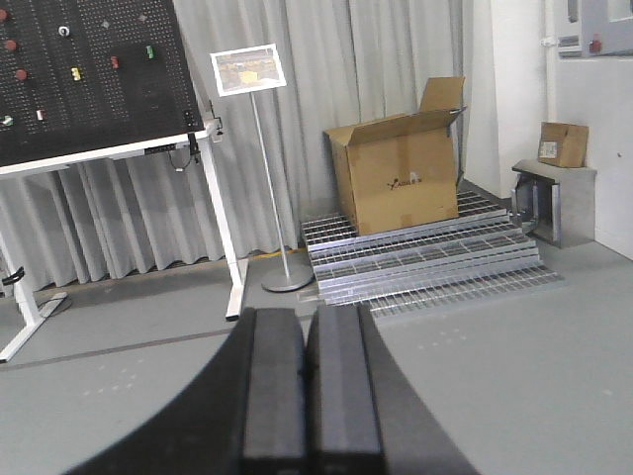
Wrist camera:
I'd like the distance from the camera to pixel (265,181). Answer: 277.1 cm.
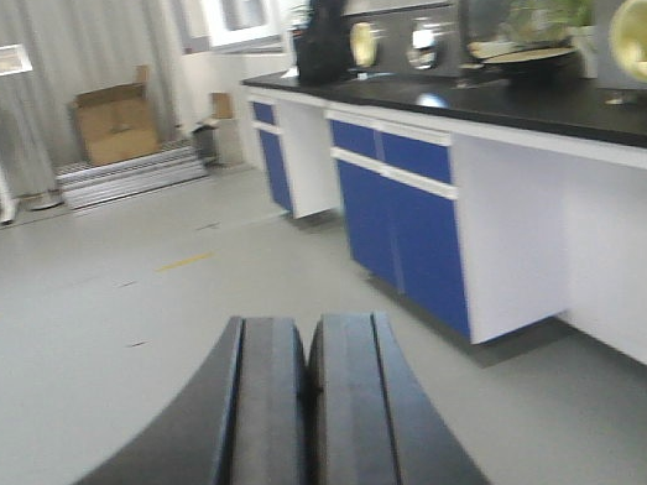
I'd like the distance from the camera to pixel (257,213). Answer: 341.9 cm.
